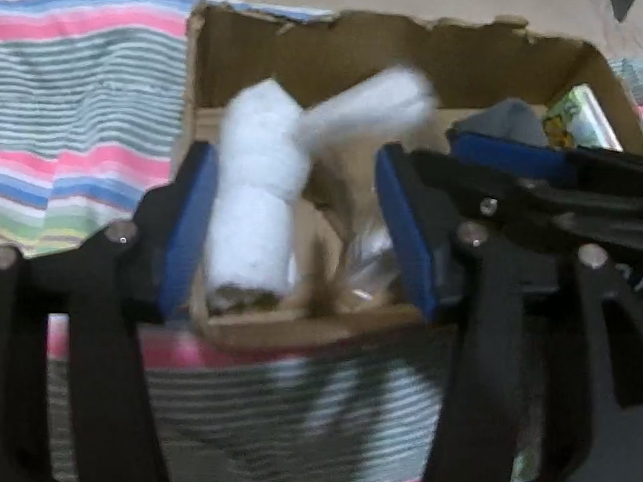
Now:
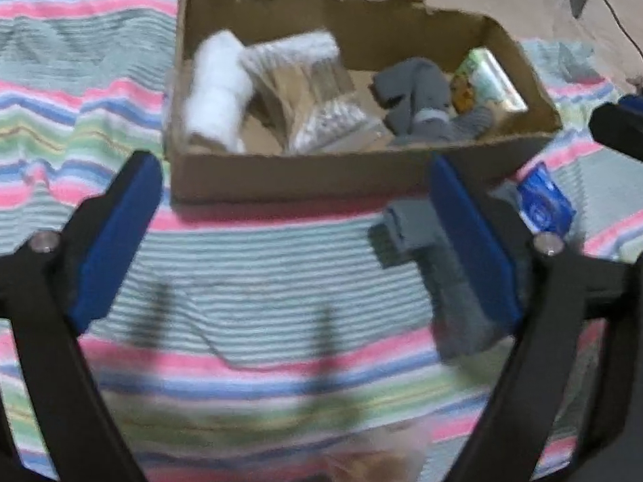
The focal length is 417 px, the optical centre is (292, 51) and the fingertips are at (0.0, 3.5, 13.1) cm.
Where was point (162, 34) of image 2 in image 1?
[165, 66]
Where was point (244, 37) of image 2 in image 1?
[294, 91]
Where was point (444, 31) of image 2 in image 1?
[542, 63]
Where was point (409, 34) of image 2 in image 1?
[501, 67]
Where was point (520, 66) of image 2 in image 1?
[624, 108]
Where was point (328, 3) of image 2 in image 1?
[410, 31]
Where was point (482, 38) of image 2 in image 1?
[578, 69]
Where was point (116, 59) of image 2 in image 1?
[101, 106]
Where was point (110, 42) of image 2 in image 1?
[91, 77]
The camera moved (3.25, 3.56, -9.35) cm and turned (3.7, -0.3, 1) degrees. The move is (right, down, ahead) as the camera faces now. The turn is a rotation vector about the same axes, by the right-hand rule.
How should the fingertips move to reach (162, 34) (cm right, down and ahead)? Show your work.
Same point in image 1: (165, 66)
Lens distortion: small
Without the rotation = (165, 66) rotated by (-3.7, 0.3, -1) degrees = (167, 95)
Shift in y = 95 - 34 = 61 px
Pixels from centre = 95 - 51 = 44 px
Depth = (focal length * move down - pixels from centre * move ahead) / shift = (417 * 3.56 - 44 * (-9.35)) / 61 = (1484.52 - (-411.4)) / 61 = 1895.92 / 61 = 31.1 cm
Right of the camera: about -10.0 cm
Down from the camera: about -1.3 cm
From the fingertips = (right, down, depth) - fingertips = (-10.0, -1.3, 31.1) - (0.0, 3.5, 13.1) = (-10.0, -4.8, 18.0) cm
Between the fingers? no
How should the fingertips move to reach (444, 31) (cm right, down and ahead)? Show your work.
Same point in image 1: (542, 63)
Lens distortion: too large to triangulate
Depth by eye: about 32.6 cm
Right of the camera: about 12.5 cm
Down from the camera: about -1.6 cm
From the fingertips = (right, down, depth) - fingertips = (12.5, -1.6, 32.6) - (0.0, 3.5, 13.1) = (12.5, -5.1, 19.5) cm
Between the fingers? no
